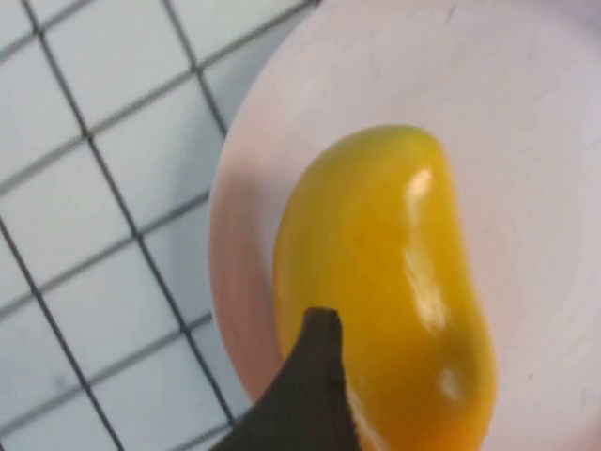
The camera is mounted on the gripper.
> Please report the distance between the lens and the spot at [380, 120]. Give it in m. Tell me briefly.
Roughly 0.207 metres from the viewpoint.
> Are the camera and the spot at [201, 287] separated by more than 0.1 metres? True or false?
True
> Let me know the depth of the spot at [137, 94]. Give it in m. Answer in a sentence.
The depth is 0.225 metres.
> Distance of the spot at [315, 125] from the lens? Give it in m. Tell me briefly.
Around 0.211 metres.
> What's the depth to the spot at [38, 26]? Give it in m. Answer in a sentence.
I'd say 0.227 metres.
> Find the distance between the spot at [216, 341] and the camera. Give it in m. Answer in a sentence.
It's roughly 0.235 metres from the lens.
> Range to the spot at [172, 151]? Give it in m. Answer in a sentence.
It's about 0.226 metres away.
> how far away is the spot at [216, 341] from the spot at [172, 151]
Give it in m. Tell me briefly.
Roughly 0.079 metres.
